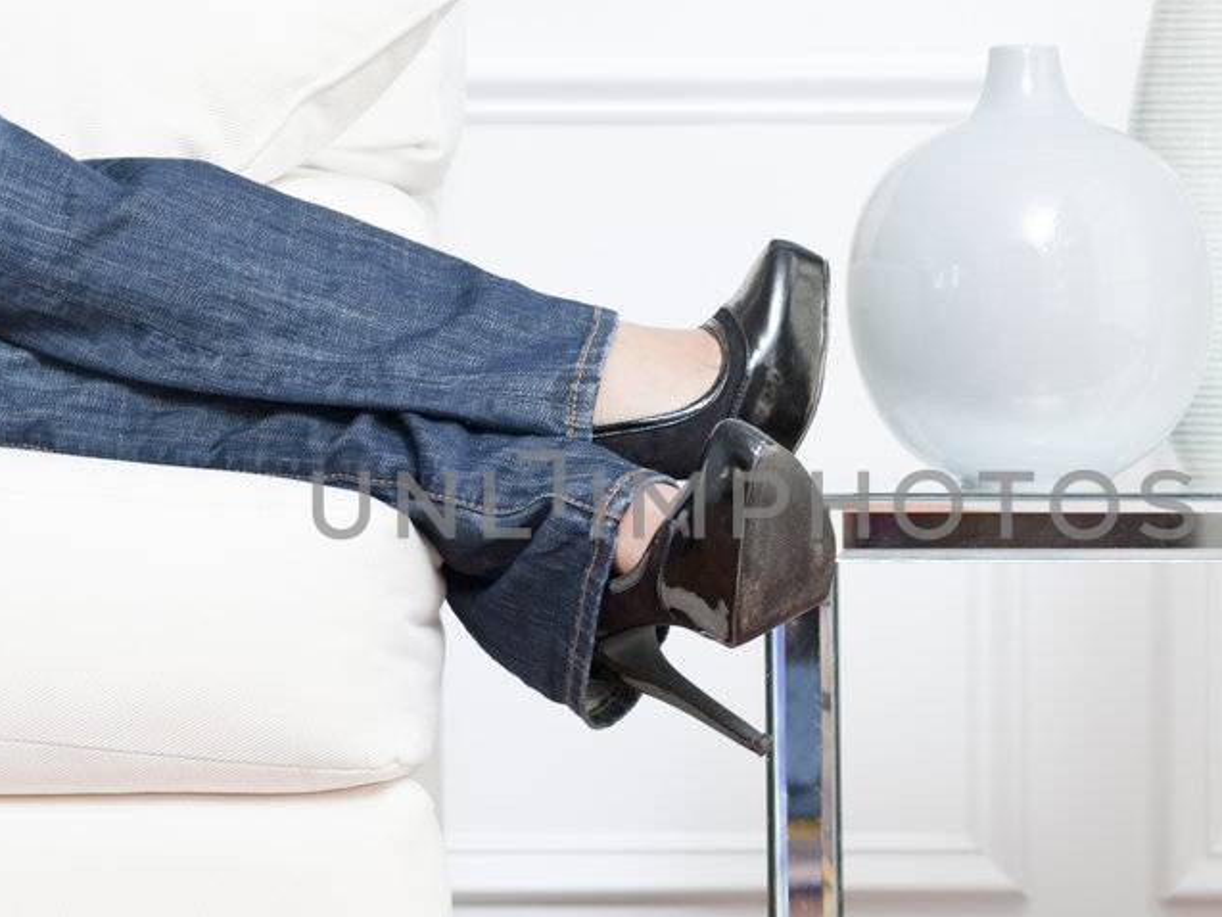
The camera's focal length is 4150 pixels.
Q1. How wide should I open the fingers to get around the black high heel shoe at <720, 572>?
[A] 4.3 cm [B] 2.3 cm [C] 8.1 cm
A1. [C] 8.1 cm

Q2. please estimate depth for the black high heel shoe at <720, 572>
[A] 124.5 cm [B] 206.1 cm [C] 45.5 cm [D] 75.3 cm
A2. [B] 206.1 cm

